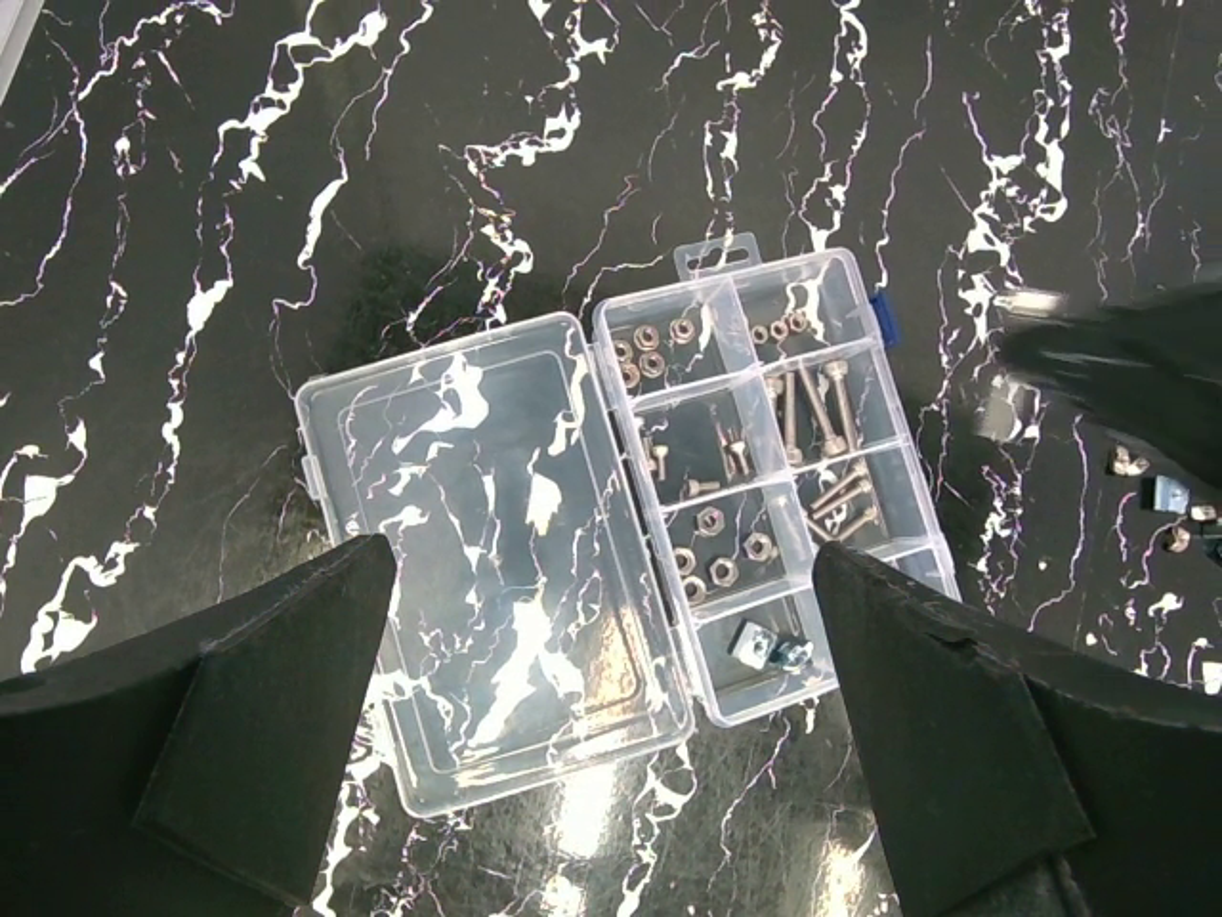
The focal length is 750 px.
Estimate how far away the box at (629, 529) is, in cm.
36.4
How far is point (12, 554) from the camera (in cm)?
31.9
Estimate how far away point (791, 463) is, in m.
0.375
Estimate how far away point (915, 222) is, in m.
0.414
